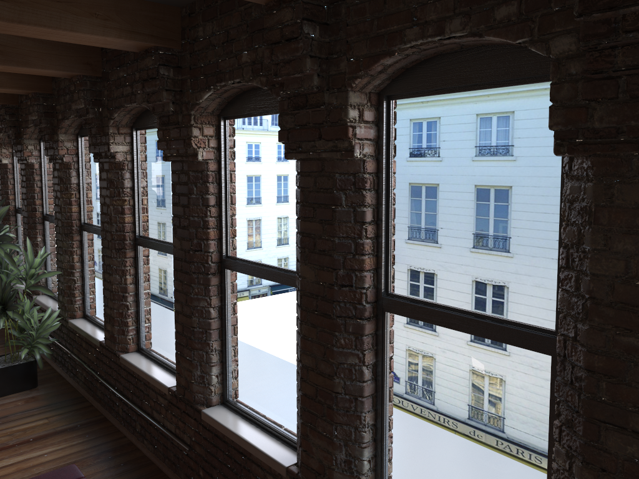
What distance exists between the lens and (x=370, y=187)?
2.62 metres

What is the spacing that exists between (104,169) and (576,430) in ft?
14.1

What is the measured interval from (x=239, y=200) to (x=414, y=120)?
1.53 metres

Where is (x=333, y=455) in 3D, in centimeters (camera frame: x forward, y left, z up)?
(276, -7, -121)

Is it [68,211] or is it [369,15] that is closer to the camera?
[369,15]

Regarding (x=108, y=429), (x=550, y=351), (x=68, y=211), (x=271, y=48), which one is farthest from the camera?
(x=68, y=211)

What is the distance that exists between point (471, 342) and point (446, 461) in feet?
1.90

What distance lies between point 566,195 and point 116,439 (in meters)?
4.39

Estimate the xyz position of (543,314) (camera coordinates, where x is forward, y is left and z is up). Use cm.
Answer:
(209, -85, -38)

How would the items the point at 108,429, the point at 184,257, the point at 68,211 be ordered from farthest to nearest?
the point at 68,211 > the point at 108,429 > the point at 184,257

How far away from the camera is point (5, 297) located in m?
5.57

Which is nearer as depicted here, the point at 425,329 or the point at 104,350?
the point at 425,329

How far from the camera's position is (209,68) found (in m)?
3.38

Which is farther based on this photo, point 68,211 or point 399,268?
point 68,211

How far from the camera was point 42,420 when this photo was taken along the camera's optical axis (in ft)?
16.9

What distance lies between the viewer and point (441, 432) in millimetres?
2457

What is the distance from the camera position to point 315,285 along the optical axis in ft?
9.16

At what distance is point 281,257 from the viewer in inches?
131

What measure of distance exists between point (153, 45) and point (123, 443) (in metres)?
3.30

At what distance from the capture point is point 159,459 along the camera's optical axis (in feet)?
14.4

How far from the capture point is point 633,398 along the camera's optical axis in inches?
66.1

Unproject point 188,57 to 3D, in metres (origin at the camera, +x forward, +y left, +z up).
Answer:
(3.57, 0.84, 1.01)

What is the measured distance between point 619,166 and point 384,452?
1.79m
